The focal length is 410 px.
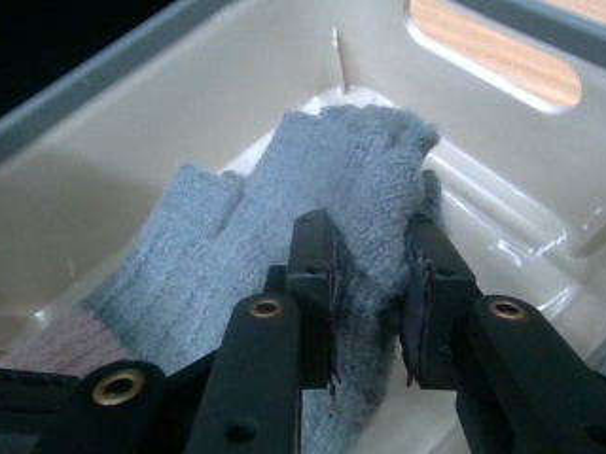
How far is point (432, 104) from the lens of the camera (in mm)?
205

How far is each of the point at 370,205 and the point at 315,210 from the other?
0.052 ft

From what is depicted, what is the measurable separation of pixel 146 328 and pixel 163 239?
0.031 meters

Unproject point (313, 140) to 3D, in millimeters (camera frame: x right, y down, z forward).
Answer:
(3, -26, 126)

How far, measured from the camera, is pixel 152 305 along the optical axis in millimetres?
122

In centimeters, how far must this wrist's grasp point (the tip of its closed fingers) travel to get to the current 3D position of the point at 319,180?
2.1

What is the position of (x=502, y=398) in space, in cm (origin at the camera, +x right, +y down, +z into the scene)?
(2.8, 2.4, 5.5)

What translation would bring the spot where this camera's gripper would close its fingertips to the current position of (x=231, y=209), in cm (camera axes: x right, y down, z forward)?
(-3.7, -1.2, 2.2)

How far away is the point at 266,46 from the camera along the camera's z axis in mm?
205

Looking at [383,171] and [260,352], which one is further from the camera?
[383,171]

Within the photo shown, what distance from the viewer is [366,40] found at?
0.211 meters

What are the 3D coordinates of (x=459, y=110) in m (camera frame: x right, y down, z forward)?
(0.074, -0.056, 0.192)

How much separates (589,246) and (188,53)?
0.636ft

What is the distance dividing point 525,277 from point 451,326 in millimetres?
123

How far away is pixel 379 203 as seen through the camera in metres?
0.095

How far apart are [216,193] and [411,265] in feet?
0.248

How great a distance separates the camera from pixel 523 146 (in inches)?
6.81

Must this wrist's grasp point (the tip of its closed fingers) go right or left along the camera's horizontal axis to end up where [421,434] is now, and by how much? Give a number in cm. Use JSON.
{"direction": "right", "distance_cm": 3.2}

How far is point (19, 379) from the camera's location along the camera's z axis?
82mm

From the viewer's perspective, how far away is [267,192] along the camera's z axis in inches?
4.97

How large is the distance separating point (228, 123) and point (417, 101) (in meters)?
0.101

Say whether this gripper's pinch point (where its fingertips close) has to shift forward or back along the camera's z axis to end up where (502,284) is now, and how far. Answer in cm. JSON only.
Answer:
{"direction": "forward", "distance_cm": 6.5}

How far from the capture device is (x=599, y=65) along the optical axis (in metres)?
0.127

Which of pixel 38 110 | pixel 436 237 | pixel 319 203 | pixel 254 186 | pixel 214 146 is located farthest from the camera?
pixel 214 146

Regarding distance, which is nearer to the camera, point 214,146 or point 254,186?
point 254,186

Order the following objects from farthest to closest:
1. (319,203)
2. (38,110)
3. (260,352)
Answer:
(38,110)
(319,203)
(260,352)

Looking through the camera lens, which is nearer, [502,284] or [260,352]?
[260,352]
